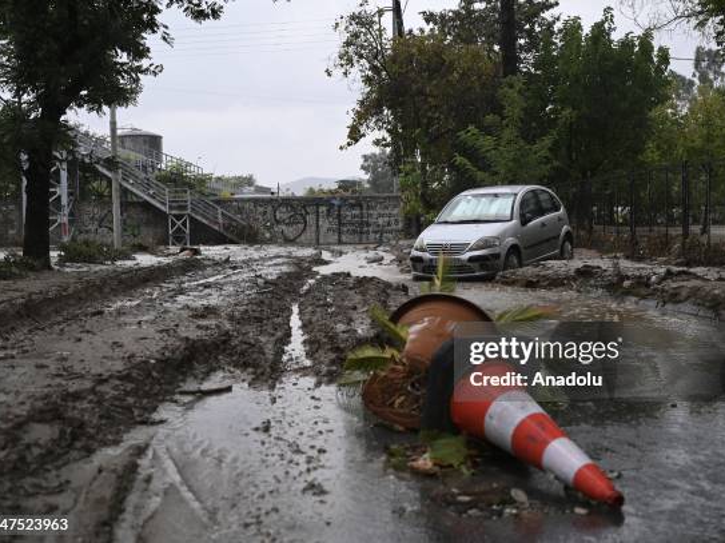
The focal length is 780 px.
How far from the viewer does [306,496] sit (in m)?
3.57

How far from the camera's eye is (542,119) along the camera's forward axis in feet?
79.4

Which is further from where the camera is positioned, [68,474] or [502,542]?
[68,474]

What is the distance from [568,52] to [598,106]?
1.96m

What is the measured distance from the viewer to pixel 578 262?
42.5 ft

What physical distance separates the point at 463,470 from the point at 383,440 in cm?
76

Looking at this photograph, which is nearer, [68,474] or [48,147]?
[68,474]

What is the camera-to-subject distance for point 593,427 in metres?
4.58

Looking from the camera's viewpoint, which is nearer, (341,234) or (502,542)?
(502,542)

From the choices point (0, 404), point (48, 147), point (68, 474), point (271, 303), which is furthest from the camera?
point (48, 147)

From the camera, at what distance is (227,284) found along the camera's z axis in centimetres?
1302

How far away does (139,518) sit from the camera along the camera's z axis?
3345 mm

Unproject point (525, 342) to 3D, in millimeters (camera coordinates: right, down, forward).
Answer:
(1010, 439, 4814)

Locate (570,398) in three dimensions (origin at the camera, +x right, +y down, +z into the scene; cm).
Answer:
(142, 86, 528)

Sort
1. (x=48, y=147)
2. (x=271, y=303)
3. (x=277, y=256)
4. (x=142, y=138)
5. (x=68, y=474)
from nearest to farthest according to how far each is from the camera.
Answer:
(x=68, y=474) → (x=271, y=303) → (x=48, y=147) → (x=277, y=256) → (x=142, y=138)

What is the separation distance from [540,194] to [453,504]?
12658 mm

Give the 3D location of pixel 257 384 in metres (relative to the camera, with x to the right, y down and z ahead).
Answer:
(-0.79, 0.85, 5.88)

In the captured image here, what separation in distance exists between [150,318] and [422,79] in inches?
795

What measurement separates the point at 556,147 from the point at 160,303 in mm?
16715

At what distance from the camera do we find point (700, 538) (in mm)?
3013

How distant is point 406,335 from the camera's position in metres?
4.92

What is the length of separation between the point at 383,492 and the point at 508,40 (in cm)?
2096

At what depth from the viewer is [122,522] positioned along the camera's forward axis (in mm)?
3292
